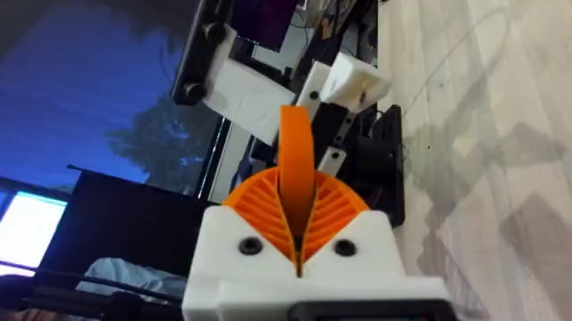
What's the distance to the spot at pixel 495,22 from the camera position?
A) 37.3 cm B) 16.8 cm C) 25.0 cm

A

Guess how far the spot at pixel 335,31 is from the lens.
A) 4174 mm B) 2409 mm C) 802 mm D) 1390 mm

D

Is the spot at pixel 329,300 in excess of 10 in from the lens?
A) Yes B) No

B

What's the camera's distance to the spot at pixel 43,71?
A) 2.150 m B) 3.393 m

A

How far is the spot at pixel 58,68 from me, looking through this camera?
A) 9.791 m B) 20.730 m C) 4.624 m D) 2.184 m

D

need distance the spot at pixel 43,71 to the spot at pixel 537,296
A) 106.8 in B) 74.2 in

A

